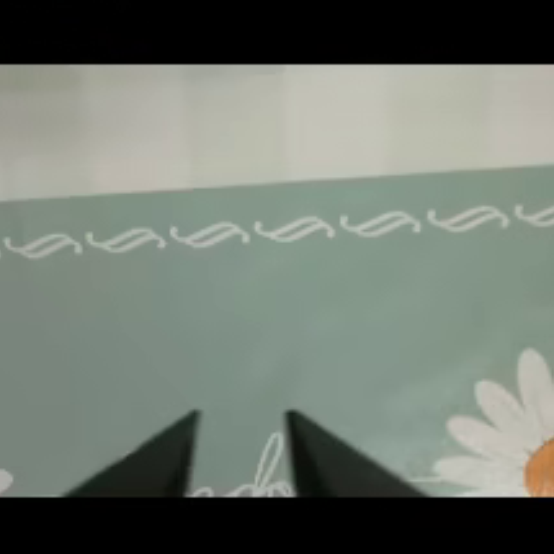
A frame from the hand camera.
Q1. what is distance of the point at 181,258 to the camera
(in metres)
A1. The depth is 0.250 m.

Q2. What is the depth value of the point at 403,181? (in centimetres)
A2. Looks like 24.6 cm.

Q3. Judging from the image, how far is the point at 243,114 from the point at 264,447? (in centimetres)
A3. 14.5 cm or so.

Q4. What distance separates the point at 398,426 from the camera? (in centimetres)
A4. Depth: 26.7 cm.

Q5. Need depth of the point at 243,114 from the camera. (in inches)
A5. It's about 9.4 in away.

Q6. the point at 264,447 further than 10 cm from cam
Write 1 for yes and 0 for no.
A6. 1

